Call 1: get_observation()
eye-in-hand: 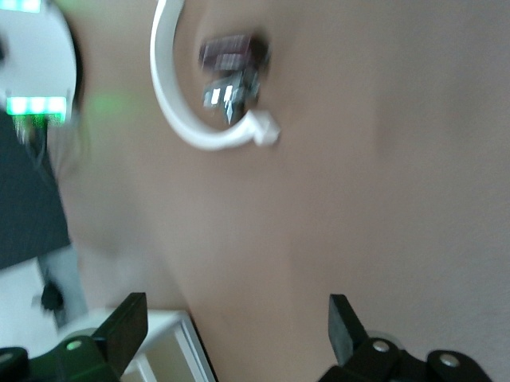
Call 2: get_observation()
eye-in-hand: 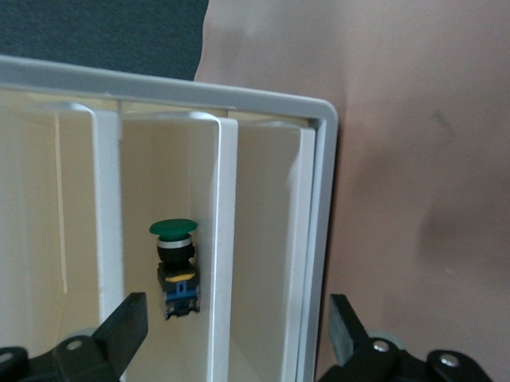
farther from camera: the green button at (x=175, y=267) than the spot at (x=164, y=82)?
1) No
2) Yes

2

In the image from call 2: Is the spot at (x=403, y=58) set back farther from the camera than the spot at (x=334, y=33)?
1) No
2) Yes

1

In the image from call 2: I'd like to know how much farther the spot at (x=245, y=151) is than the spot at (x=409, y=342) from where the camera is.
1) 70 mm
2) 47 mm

1

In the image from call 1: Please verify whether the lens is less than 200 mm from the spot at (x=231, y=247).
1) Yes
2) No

2

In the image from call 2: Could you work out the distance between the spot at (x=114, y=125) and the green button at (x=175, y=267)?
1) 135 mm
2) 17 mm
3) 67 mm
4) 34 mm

1

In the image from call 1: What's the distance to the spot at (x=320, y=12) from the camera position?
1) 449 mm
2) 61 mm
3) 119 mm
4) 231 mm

4

